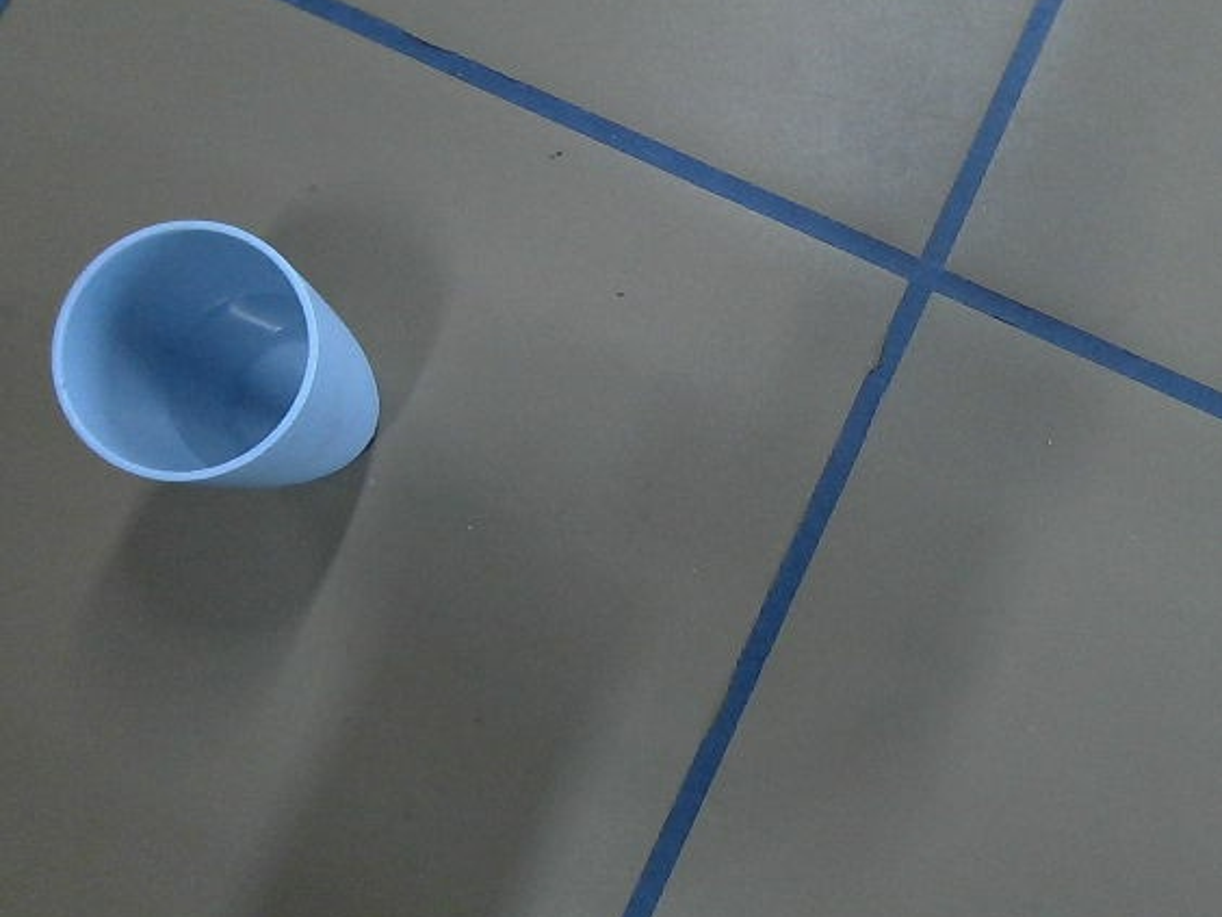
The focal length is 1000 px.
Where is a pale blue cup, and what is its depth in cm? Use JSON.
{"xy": [204, 365], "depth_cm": 36.8}
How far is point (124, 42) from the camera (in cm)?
41.4
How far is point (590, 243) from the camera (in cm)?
40.7
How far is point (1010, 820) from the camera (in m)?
0.383
